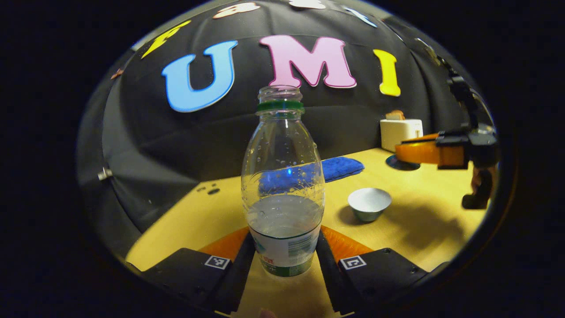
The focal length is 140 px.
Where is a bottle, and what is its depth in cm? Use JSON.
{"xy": [283, 194], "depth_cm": 8.3}
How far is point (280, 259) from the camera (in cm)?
9.2
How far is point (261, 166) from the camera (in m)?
0.083
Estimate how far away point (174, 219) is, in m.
0.311
